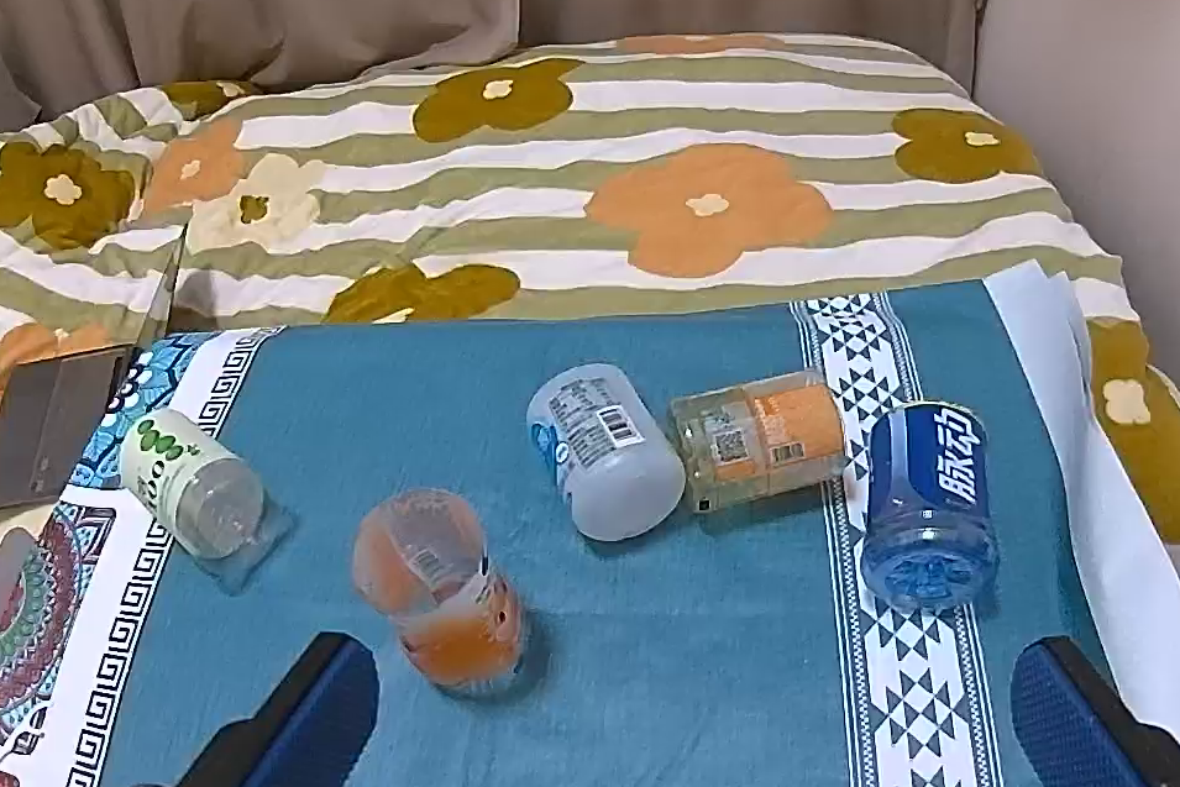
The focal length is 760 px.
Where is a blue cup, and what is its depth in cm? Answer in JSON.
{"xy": [928, 502], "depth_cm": 32.5}
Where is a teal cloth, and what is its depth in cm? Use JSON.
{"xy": [687, 761], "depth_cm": 31.2}
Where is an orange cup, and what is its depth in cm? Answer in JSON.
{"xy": [440, 588], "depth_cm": 27.3}
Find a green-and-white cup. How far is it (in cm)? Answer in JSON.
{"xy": [193, 483], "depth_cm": 34.4}
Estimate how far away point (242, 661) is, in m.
0.341
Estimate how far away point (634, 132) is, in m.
1.009
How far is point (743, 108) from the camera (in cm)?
104.9
